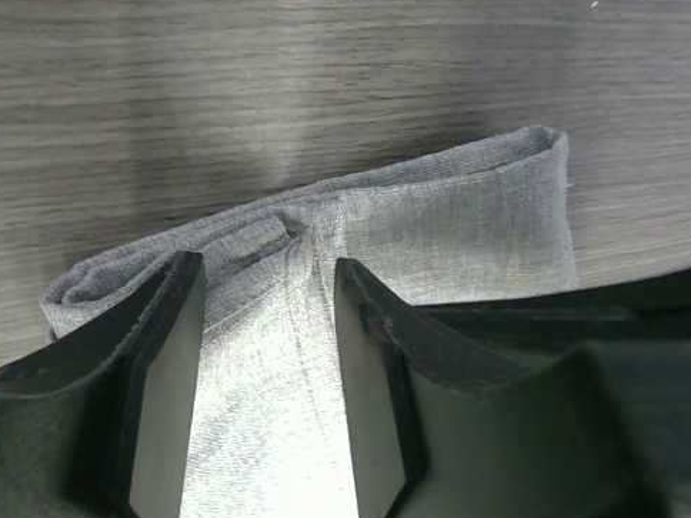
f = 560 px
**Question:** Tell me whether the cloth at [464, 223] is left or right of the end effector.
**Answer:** Right!

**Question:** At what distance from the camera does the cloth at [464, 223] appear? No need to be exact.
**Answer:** Around 17cm.

